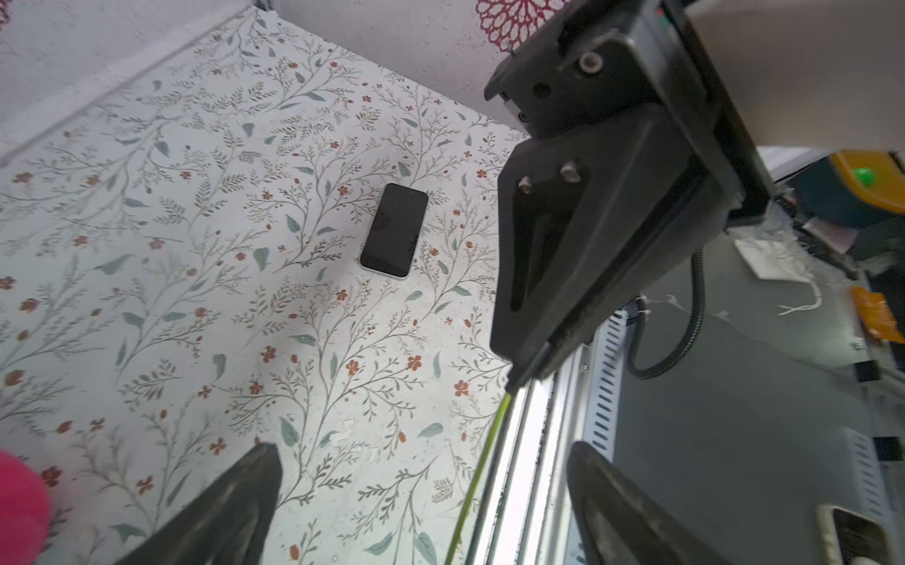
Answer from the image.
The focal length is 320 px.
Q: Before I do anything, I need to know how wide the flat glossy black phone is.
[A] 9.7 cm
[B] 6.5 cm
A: [B] 6.5 cm
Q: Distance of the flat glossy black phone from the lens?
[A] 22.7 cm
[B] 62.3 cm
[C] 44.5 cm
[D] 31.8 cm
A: [C] 44.5 cm
